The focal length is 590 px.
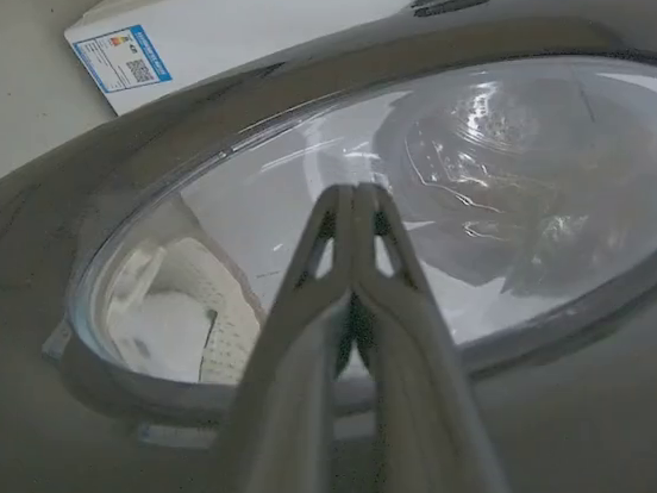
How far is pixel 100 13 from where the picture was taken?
2.222ft

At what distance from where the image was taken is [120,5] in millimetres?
672

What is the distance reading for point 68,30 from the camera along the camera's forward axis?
67.2 centimetres

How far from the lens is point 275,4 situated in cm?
60.9
